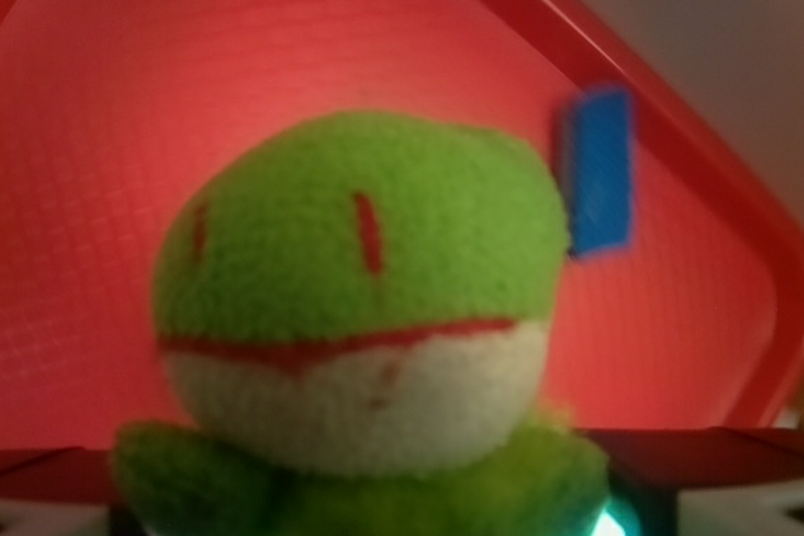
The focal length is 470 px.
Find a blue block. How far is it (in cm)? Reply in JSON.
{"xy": [599, 170], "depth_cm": 20.7}
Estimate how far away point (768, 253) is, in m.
0.242
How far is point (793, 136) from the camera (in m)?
0.217
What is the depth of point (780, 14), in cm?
20.7
